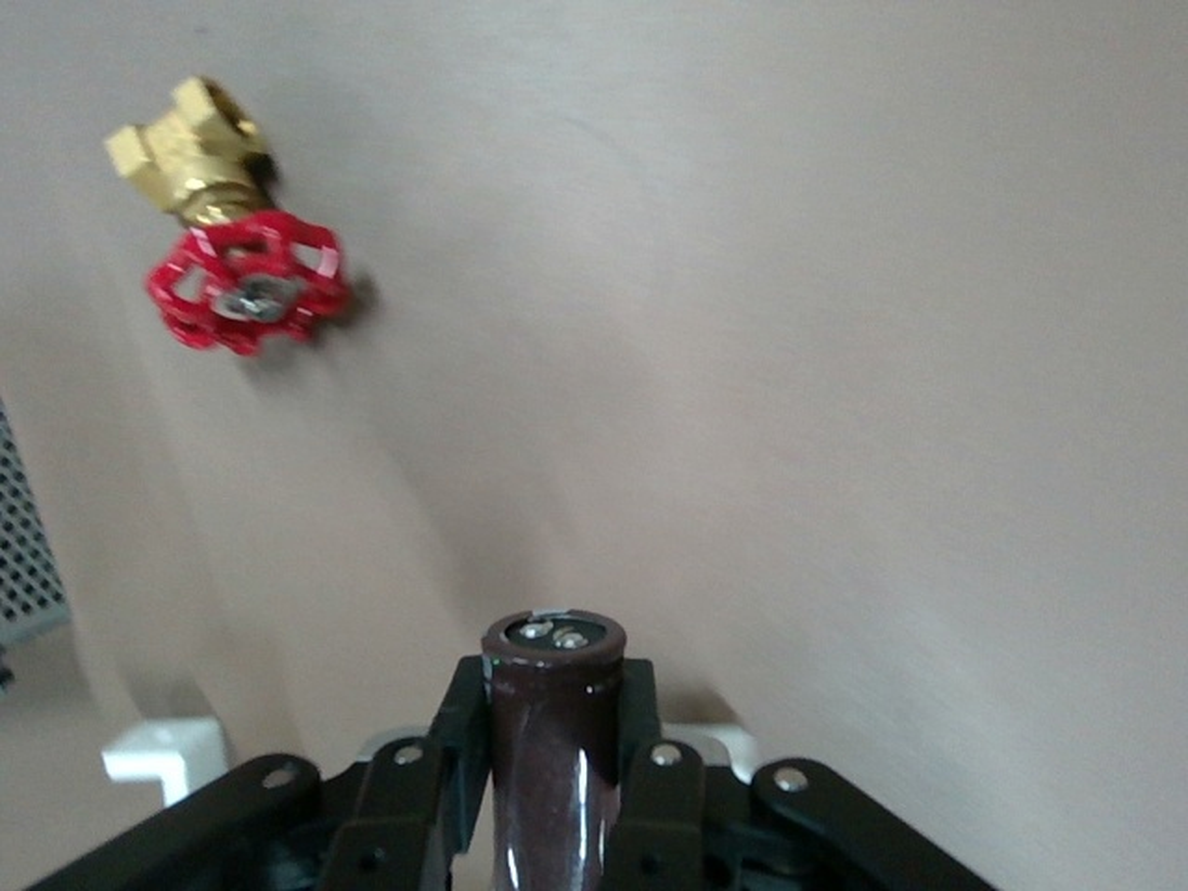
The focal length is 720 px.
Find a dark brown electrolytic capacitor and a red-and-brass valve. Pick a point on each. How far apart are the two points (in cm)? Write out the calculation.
Dark brown electrolytic capacitor: at (554, 663), depth ~ 13.3 cm
Red-and-brass valve: at (253, 273), depth ~ 18.3 cm
Offset in the image plane ~ 11.7 cm
Depth offset = 18.3 - 13.3 = 5.0 cm
Straight-line distance = sqrt(offset in the image plane**2 + depth offset**2) = sqrt(11.7**2 + 5.0**2) = 12.7 cm
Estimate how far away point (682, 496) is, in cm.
22.1
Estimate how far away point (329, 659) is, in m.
0.238
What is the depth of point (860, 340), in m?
0.211
